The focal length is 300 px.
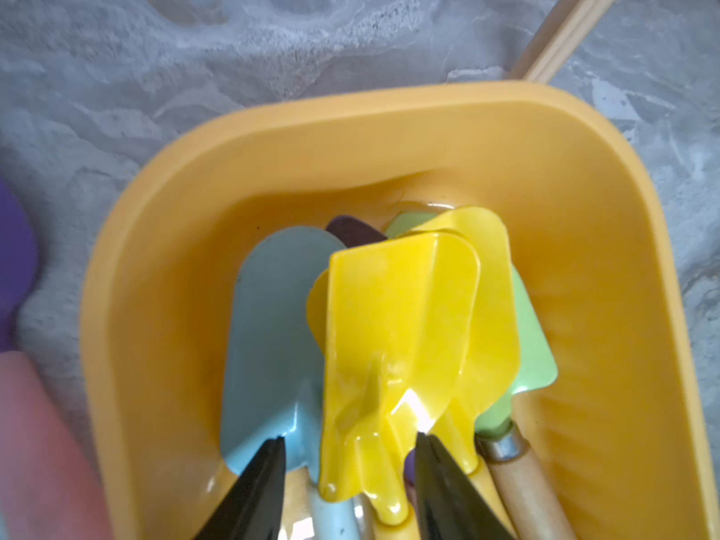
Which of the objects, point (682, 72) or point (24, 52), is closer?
point (24, 52)

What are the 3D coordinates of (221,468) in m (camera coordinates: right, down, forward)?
(-0.049, 0.065, 0.103)

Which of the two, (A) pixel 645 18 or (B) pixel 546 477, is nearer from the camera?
(B) pixel 546 477

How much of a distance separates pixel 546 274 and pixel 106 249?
0.156 meters

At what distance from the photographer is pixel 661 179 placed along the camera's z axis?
0.186 m

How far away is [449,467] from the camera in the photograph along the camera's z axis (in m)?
0.076

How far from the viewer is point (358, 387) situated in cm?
9.6

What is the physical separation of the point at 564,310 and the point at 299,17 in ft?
0.561

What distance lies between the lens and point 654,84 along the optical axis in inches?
7.36

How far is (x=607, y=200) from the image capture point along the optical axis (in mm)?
108

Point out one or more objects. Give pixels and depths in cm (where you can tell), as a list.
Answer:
- pale green blade [534,355]: 13.7 cm
- yellow shovel [398,327]
- dark purple blade [353,232]
- storage box [605,262]: 11.4 cm
- blue-grey blade [273,336]: 9.8 cm

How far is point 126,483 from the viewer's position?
64 millimetres

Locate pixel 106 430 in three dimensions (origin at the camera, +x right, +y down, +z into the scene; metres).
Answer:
(-0.055, 0.033, 0.063)

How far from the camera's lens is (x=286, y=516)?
119mm

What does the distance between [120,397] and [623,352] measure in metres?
0.157

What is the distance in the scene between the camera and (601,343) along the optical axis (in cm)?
12.0

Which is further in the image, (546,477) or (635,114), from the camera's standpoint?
(635,114)

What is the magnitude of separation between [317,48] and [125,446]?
158 mm
